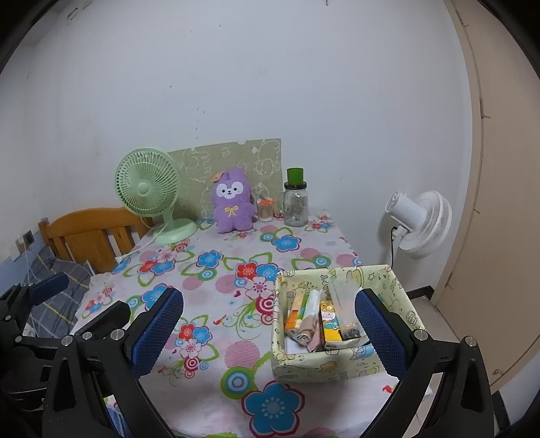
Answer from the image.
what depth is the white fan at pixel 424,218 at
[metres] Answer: 0.624
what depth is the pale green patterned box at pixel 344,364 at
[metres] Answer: 0.190
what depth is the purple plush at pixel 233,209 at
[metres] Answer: 0.662
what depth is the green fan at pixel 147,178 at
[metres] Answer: 0.504
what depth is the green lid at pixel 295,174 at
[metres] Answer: 0.618
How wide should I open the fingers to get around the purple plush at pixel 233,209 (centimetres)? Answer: 12.6
